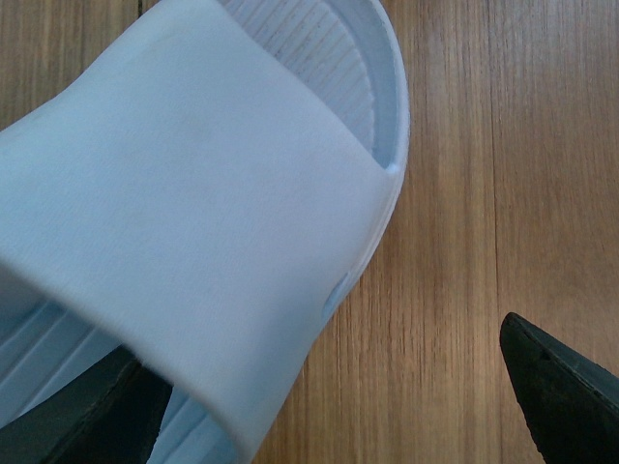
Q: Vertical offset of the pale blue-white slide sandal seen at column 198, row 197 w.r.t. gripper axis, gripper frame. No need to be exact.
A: Up: 37 mm.
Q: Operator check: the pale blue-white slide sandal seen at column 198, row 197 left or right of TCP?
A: Left.
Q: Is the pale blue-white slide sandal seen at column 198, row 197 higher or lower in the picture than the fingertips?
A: Higher.
